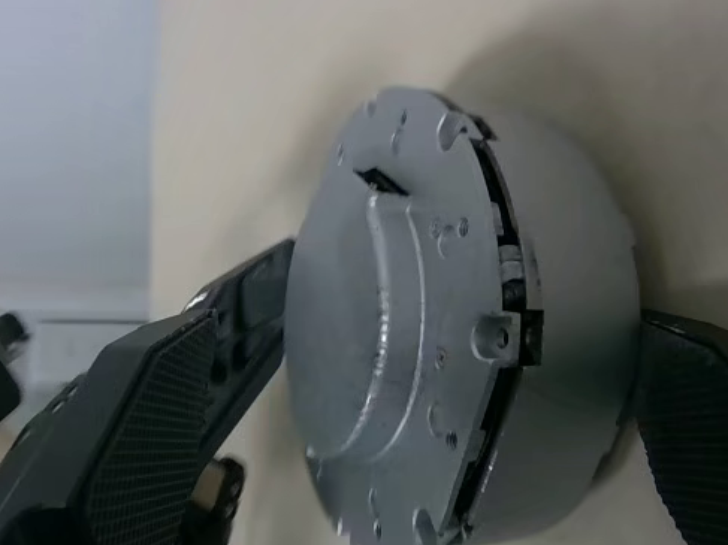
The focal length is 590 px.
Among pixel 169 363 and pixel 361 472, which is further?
pixel 361 472

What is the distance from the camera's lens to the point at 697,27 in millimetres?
94

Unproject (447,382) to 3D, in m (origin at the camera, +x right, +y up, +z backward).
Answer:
(0.012, -0.016, -0.089)

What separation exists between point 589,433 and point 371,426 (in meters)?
0.035

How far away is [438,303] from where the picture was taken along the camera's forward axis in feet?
0.296

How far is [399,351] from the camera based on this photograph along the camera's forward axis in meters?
0.094

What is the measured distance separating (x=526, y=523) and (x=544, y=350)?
0.108 ft

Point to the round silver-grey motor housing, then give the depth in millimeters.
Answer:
(568,278), 82 millimeters

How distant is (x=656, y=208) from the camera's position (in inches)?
3.91

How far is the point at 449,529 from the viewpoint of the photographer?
0.089 meters

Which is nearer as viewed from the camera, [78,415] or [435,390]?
[78,415]

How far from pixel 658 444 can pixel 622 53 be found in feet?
0.220

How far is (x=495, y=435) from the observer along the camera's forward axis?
0.085 metres

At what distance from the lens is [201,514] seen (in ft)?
0.514

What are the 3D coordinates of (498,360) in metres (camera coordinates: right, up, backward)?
(0.018, -0.012, -0.079)

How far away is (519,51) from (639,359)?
0.073 m

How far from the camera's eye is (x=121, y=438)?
63 millimetres
